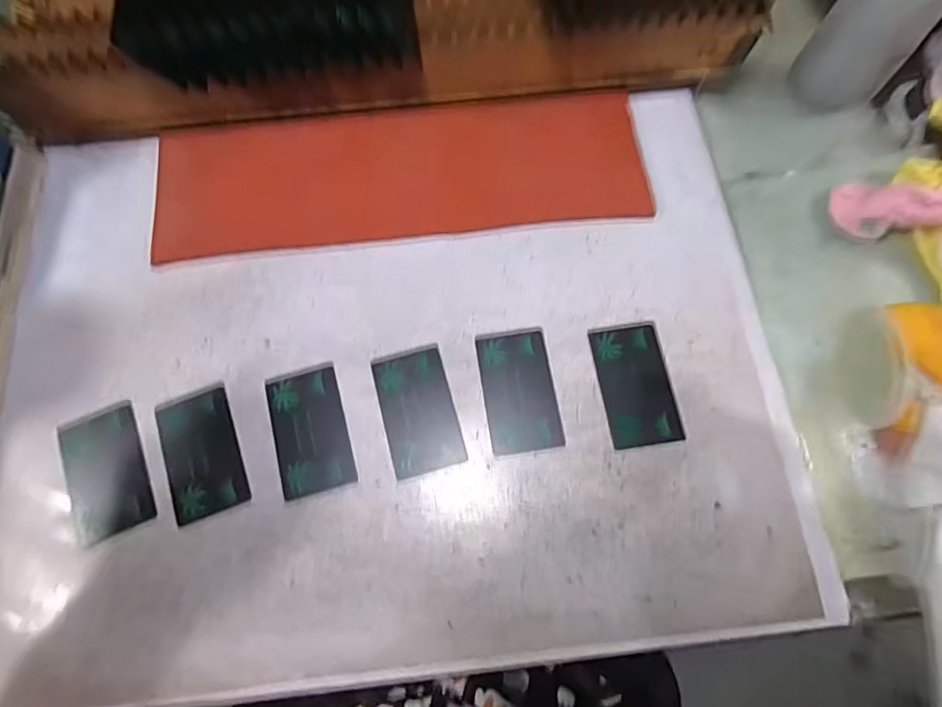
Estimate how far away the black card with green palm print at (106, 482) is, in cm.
33.6
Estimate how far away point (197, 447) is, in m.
0.339
